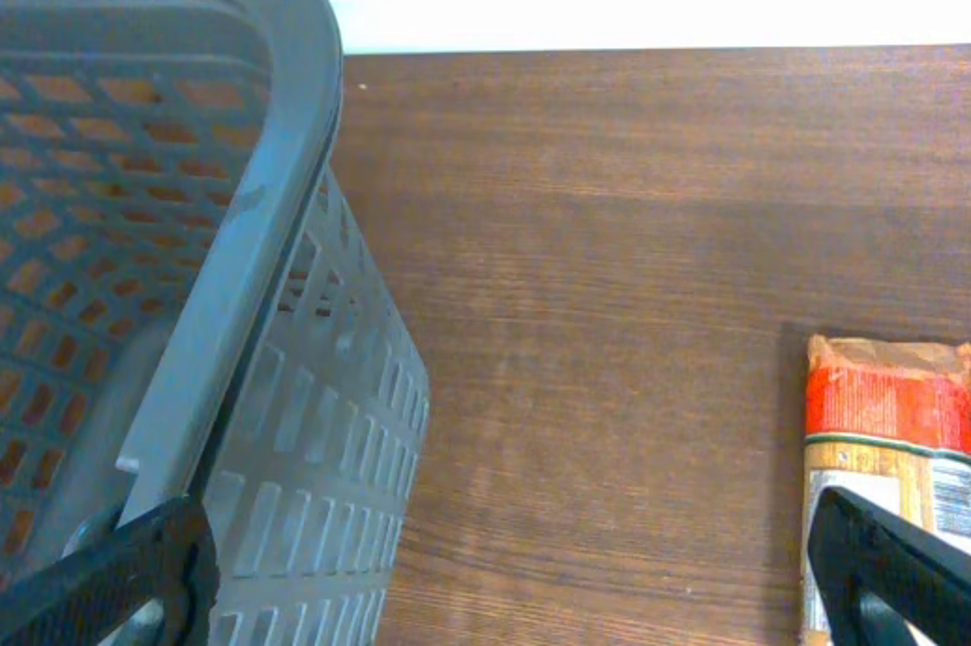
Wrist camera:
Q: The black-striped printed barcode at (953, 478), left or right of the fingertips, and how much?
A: 230 millimeters right, approximately.
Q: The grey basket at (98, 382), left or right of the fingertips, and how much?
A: 291 millimeters left, approximately.
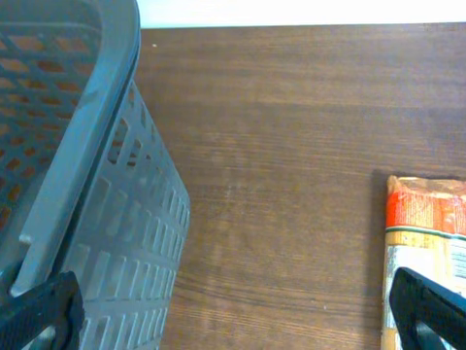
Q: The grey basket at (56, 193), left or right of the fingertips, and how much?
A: 68 millimeters left, approximately.
